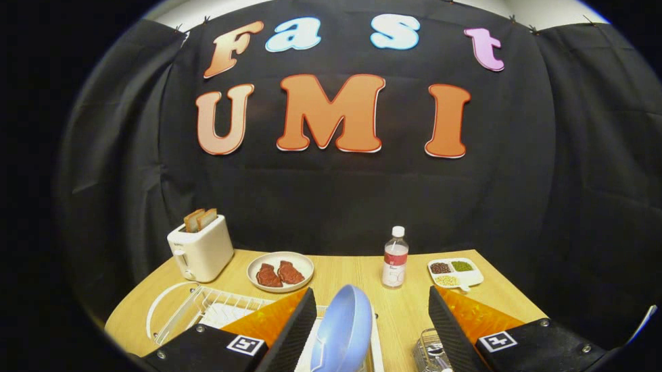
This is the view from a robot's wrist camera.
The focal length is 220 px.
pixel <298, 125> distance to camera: 70.7 centimeters
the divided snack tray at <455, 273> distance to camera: 49.2 centimeters
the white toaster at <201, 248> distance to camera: 49.0 centimeters
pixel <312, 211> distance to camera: 75.3 centimeters
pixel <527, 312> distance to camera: 26.9 centimeters
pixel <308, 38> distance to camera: 63.6 centimeters
